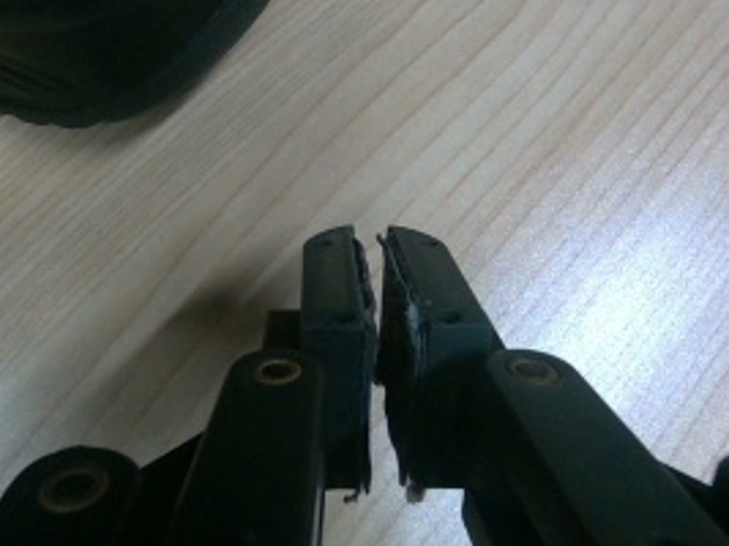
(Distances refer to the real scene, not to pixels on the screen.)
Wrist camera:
How far from the spot at pixel column 367, row 203 is the spot at pixel column 642, row 241? Round it.
Answer:
approximately 0.07 m
Could you figure out which of the spot at pixel column 173, row 69 and the spot at pixel column 703, row 173 is farther away?
Answer:
the spot at pixel column 703, row 173
The spot at pixel column 683, row 96 — depth? Round it.
Answer:
approximately 0.15 m
Range to the spot at pixel column 642, row 241? Round it.
Answer:
approximately 0.15 m
Say the depth of the spot at pixel column 211, row 83. Round it.
Answer:
approximately 0.14 m
distance from camera to the spot at pixel column 367, row 203? Round it.
Answer:
approximately 0.14 m
Give me the range from the camera to the spot at pixel column 361, row 85. Round it.
Answer:
approximately 0.14 m
